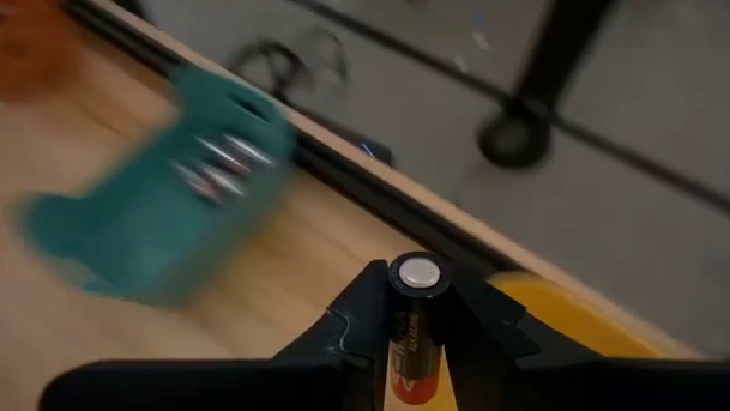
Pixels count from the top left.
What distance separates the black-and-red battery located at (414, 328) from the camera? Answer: 9.1 centimetres
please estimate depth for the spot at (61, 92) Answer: 35.4 centimetres
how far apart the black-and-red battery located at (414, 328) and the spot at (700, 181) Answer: 150.7 centimetres
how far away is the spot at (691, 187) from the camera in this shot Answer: 117.6 centimetres
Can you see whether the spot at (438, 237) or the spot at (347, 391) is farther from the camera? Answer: the spot at (438, 237)
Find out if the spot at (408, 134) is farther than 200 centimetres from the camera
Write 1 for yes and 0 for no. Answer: 0
